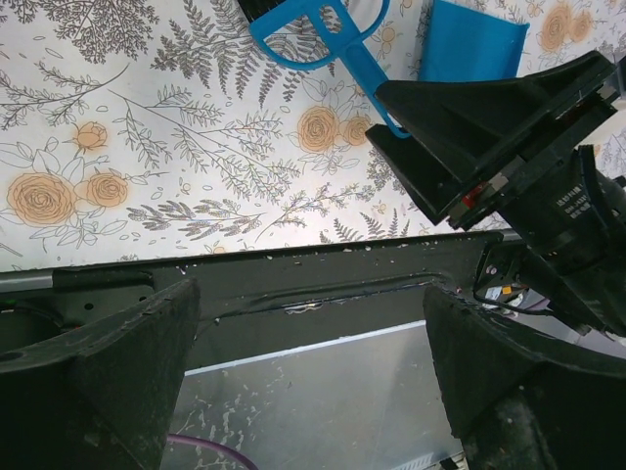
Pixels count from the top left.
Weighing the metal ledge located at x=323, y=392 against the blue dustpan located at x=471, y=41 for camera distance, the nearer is the blue dustpan.
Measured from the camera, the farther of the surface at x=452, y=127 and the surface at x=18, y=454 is the surface at x=452, y=127.
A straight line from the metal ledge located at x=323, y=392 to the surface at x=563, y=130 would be 40.1 centimetres long.
